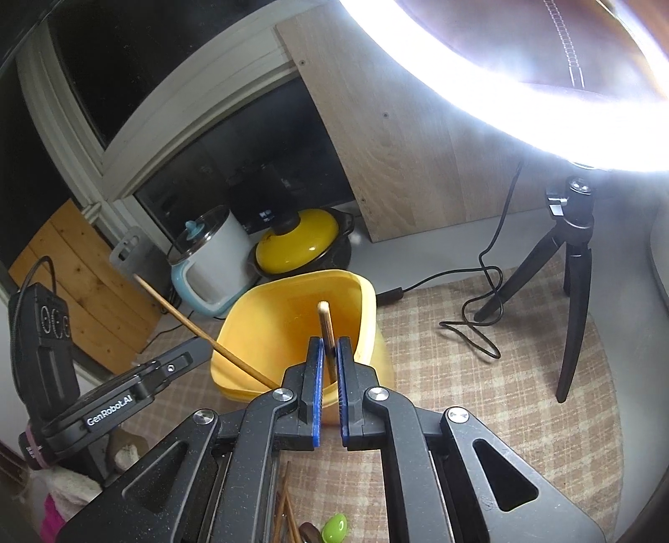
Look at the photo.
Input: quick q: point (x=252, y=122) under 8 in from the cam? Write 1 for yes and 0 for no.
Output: 0
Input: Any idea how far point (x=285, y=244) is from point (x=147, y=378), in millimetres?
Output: 286
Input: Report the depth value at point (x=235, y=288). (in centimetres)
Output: 47.9
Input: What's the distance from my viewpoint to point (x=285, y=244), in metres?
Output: 0.374
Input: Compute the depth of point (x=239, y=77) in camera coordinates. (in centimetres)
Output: 30.4
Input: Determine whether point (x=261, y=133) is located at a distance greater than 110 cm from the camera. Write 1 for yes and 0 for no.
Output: 0
